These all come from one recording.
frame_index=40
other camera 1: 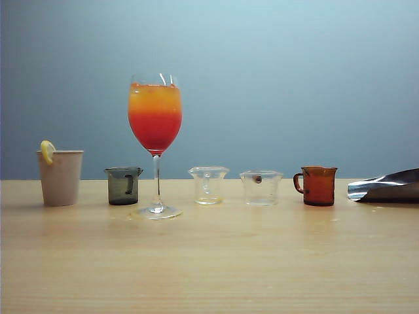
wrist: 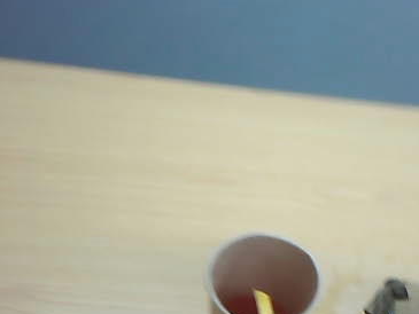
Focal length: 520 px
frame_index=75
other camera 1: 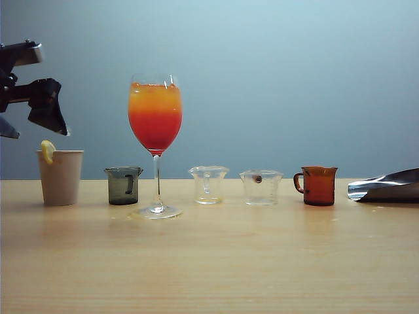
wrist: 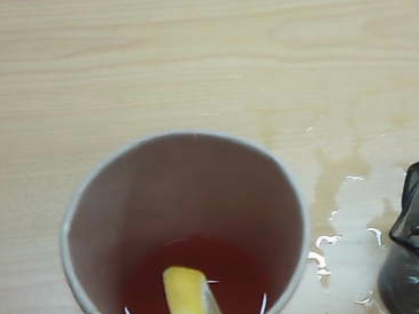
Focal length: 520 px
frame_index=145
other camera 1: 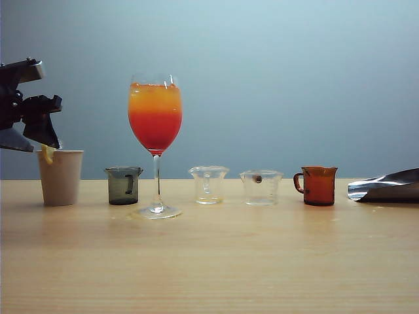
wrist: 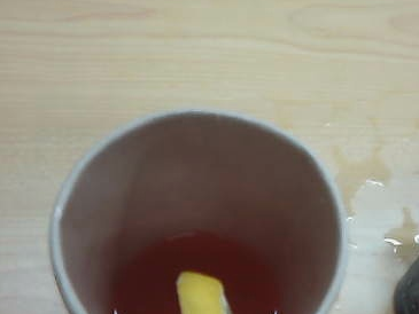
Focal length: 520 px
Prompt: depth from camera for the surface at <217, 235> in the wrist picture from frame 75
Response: Roughly 21.8 cm.

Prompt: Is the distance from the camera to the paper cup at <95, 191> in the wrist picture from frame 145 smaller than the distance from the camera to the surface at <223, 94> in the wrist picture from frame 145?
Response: Yes.

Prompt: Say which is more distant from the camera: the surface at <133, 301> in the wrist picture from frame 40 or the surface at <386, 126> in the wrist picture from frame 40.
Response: The surface at <386, 126> in the wrist picture from frame 40.

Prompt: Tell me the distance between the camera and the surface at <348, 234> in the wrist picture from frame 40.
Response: Roughly 48.2 cm.

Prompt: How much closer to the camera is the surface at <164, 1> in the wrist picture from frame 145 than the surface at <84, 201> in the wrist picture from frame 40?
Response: 16.9 cm.

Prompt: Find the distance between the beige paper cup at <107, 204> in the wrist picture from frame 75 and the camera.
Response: Roughly 17.4 cm.

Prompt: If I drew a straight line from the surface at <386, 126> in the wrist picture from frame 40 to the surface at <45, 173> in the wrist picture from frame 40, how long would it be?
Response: Roughly 39.9 cm.

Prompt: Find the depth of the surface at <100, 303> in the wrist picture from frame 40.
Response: Roughly 40.6 cm.

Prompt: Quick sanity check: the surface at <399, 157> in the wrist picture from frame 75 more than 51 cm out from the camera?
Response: No.

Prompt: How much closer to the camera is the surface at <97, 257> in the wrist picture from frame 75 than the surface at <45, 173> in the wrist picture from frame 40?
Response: 34.9 cm.

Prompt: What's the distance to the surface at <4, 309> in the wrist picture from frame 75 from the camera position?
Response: Roughly 23.8 cm.

